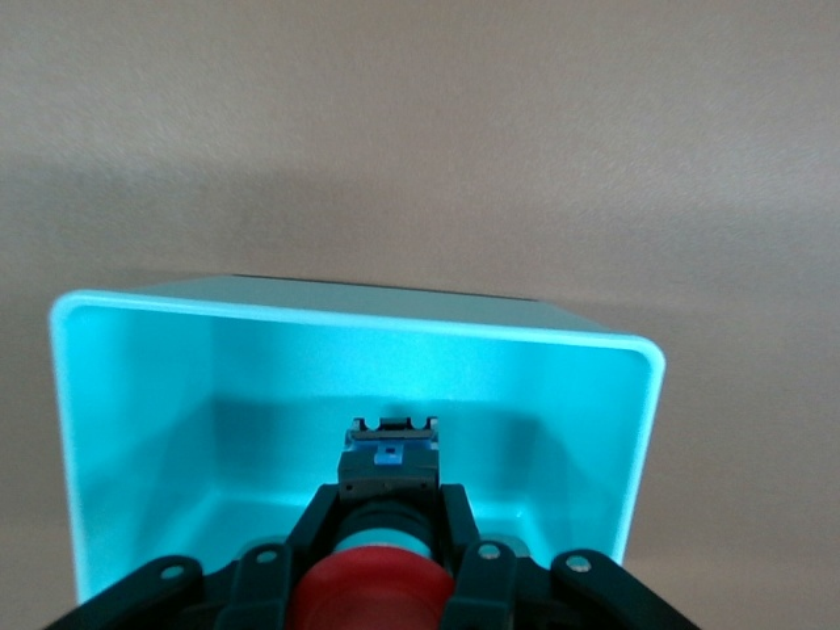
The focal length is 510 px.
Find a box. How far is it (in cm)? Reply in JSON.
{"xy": [211, 393], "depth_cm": 19.1}
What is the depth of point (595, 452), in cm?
14.7
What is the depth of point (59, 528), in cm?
20.6
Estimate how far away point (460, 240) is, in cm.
17.9
